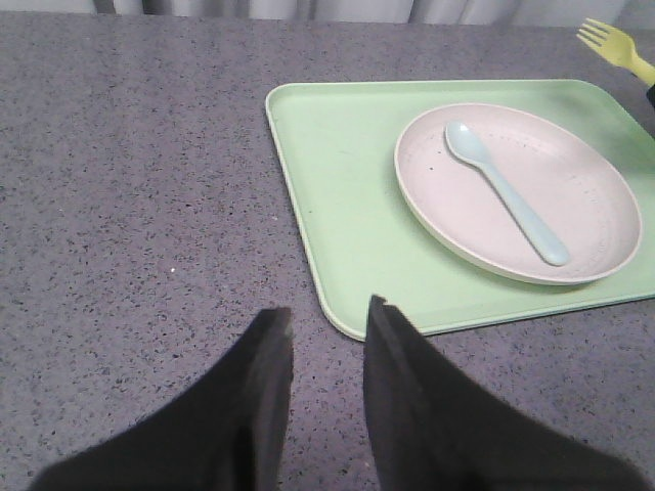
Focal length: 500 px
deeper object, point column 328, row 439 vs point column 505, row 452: Point column 328, row 439
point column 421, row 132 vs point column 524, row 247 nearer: Point column 524, row 247
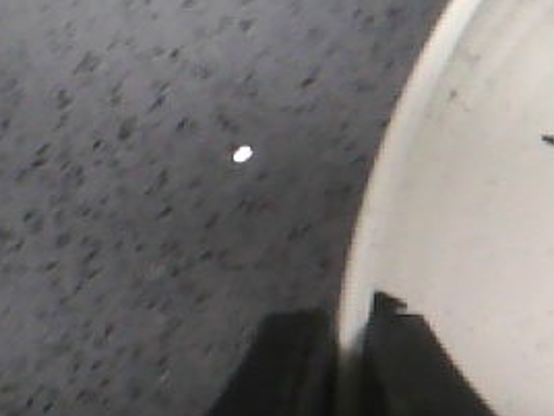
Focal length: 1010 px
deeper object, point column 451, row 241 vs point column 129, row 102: Point column 129, row 102
